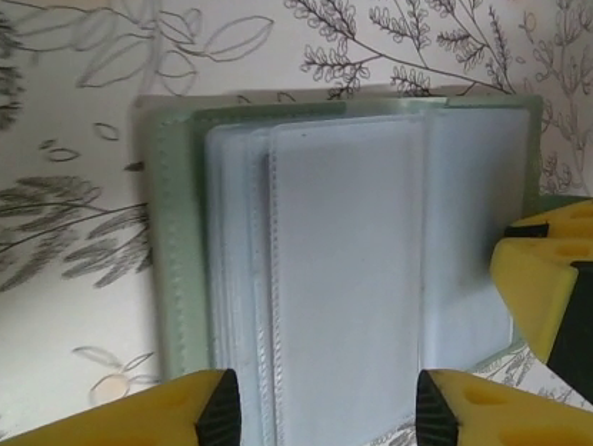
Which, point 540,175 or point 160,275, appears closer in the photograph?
point 160,275

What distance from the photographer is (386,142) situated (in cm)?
15.9

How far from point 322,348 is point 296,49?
0.081 meters

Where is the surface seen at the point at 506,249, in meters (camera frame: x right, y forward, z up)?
(0.072, 0.188, -0.009)

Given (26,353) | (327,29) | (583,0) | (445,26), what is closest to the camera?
(26,353)

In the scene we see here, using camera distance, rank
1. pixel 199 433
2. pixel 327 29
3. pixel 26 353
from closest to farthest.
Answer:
pixel 199 433 < pixel 26 353 < pixel 327 29

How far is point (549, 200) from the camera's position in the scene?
235mm

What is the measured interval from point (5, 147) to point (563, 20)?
0.214 meters

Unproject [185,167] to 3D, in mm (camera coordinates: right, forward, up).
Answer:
(-25, 126, 12)

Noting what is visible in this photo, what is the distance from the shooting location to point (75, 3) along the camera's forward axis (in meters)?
0.109

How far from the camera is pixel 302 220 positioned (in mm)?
144

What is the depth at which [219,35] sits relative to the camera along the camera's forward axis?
0.129 meters

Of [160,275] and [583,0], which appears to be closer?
[160,275]

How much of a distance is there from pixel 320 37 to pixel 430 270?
83 mm

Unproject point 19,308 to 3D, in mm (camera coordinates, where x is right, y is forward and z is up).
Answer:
(-55, 114, -17)

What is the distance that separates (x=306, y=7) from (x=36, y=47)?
68 mm

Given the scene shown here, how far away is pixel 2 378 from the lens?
0.114 meters

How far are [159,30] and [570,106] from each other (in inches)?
7.48

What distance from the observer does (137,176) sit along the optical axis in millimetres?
123

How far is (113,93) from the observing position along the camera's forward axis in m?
0.117

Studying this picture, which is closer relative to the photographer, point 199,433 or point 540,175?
point 199,433

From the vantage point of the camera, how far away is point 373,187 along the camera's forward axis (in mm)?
159

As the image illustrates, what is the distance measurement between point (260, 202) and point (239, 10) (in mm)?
46
